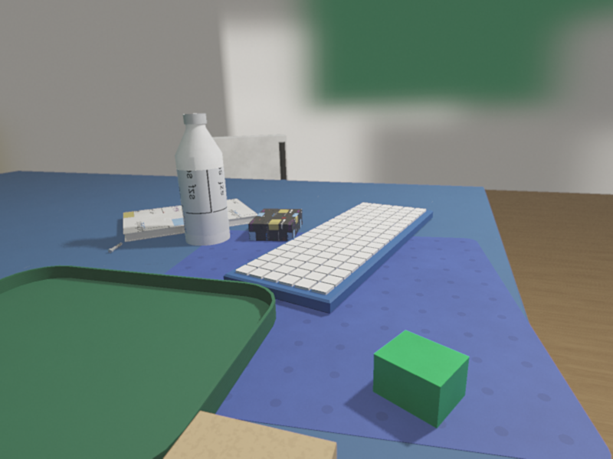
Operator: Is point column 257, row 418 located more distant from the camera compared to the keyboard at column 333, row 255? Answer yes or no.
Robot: No
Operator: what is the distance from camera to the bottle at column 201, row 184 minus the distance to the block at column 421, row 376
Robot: 29.8cm
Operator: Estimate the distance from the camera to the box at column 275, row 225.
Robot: 55.1cm
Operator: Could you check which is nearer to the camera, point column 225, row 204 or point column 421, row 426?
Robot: Point column 421, row 426
